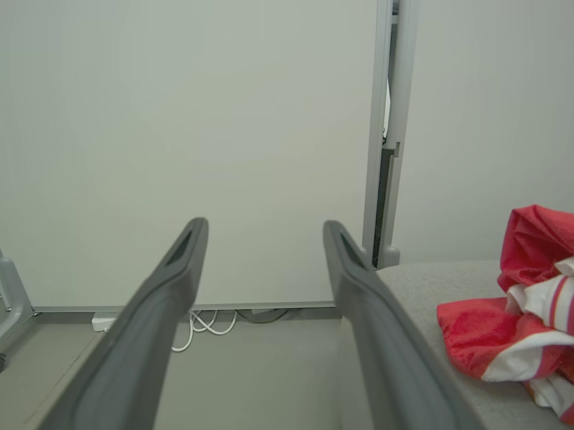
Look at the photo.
closer one (the spot at (555,312), the spot at (315,168)): the spot at (555,312)
closest between the spot at (120,332) and the spot at (70,83): the spot at (120,332)
direct distance the spot at (46,44)–the spot at (555,312): 88.3cm
the spot at (28,385) compared to the spot at (46,44), nearer: the spot at (46,44)
camera range to the spot at (442,26): 57.2cm
estimated 3D distance, the spot at (70,83) to the spot at (28,385): 71.4cm
straight-line distance the spot at (120,332) to the spot at (442,26): 72.8cm
